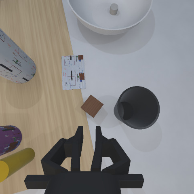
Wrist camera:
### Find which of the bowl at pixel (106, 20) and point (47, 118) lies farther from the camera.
The farther one is the bowl at pixel (106, 20).

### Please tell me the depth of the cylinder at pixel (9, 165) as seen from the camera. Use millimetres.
It's about 174 mm away.

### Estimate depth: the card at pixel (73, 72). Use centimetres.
That's 28.3 cm.

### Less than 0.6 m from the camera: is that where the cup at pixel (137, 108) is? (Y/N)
Y

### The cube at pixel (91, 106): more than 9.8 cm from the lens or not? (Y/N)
Y

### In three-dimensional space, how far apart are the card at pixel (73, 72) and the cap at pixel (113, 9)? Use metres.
About 0.194 m apart.

